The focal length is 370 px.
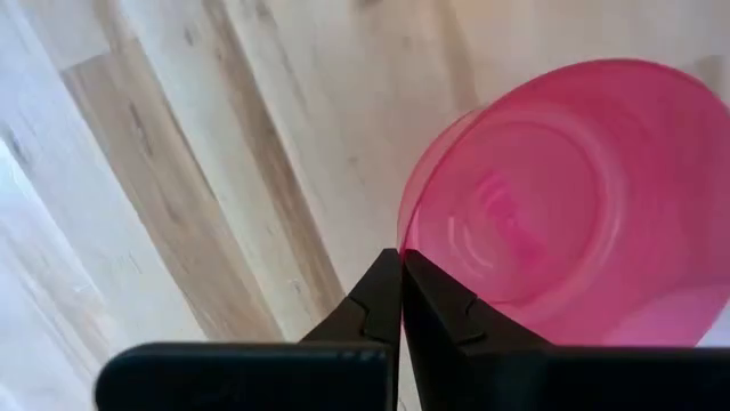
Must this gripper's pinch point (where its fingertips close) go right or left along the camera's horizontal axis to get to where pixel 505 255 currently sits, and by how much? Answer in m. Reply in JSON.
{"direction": "right", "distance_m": 0.043}

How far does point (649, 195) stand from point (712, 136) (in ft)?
0.09

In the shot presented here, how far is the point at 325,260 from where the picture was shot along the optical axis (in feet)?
0.69

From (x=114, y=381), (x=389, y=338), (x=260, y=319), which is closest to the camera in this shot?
(x=114, y=381)

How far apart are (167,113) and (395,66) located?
117mm

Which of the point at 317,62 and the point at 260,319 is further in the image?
the point at 260,319

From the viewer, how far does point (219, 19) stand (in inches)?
6.85

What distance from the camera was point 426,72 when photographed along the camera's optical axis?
181 mm

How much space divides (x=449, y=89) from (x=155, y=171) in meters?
0.16

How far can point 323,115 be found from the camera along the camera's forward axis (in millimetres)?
187

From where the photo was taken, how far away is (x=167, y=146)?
0.19 meters

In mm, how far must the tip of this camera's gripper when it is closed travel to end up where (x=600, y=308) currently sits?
87

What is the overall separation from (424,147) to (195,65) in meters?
0.12

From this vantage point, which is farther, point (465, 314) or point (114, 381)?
point (465, 314)

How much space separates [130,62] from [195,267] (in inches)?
4.39

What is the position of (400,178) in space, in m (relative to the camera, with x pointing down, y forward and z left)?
(-0.016, 0.196, -0.018)

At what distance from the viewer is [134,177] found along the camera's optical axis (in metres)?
0.20

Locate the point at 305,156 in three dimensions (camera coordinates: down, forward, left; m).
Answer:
(-0.027, 0.193, 0.033)

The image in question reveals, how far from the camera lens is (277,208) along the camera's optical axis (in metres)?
0.20

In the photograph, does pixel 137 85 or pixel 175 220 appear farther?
pixel 175 220

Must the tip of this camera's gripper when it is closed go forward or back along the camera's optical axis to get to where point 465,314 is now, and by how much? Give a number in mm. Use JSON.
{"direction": "back", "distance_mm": 43}

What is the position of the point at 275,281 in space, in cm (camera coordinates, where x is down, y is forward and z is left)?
(4.2, 21.4, 5.3)

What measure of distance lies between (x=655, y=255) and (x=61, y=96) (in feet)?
0.90

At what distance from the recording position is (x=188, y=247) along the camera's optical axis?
207mm

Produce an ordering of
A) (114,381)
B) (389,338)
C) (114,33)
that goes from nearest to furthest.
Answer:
(114,381) → (389,338) → (114,33)

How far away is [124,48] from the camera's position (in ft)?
0.58

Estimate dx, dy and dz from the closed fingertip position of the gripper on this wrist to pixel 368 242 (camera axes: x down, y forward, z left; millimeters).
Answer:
(0, 98, 9)
